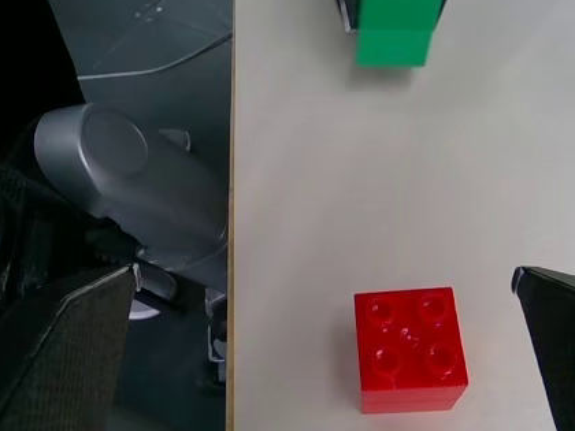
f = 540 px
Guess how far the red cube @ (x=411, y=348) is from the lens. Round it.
About 0.16 m.

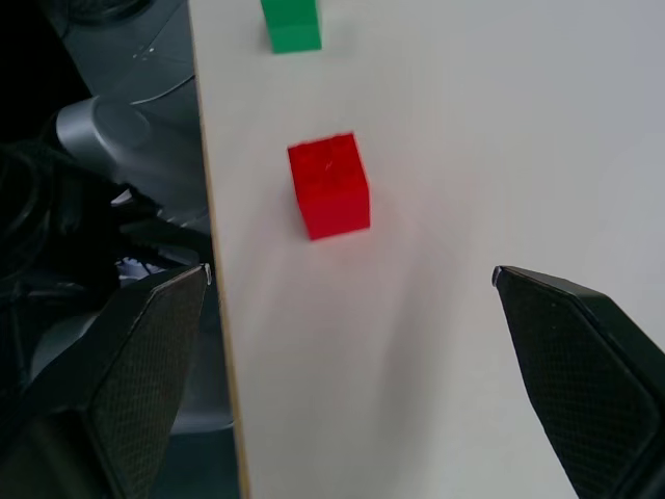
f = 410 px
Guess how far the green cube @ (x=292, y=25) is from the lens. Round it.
About 0.24 m.

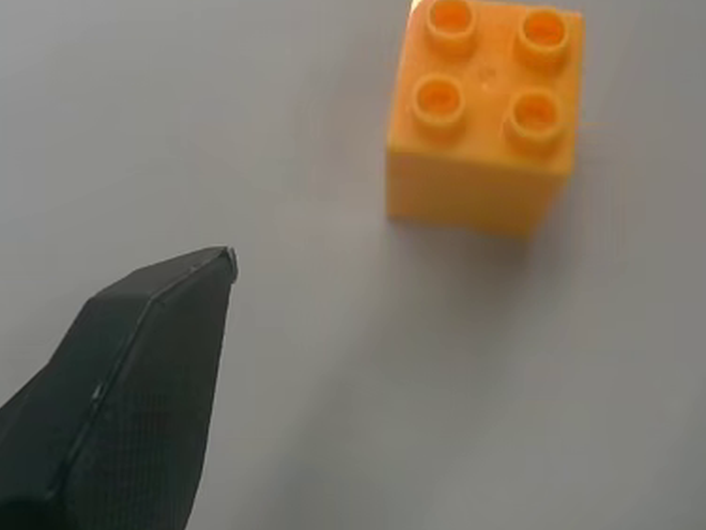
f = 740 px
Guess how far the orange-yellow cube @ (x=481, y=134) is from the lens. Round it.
About 0.12 m.

